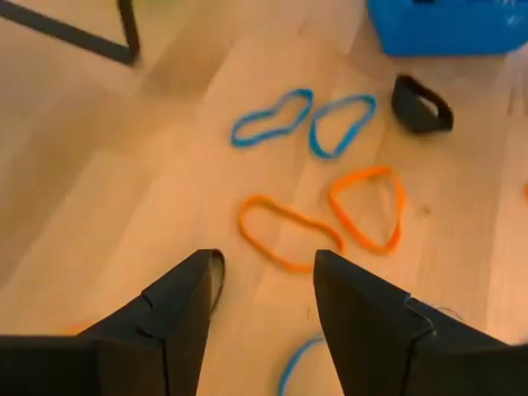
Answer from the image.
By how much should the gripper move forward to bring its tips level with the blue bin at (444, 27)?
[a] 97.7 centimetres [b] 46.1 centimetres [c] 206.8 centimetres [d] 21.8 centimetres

[d]

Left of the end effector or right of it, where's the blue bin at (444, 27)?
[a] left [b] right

[b]

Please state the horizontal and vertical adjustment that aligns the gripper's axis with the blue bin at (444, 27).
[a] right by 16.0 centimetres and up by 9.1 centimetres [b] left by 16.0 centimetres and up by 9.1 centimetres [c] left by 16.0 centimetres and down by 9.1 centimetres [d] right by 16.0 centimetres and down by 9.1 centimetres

[a]

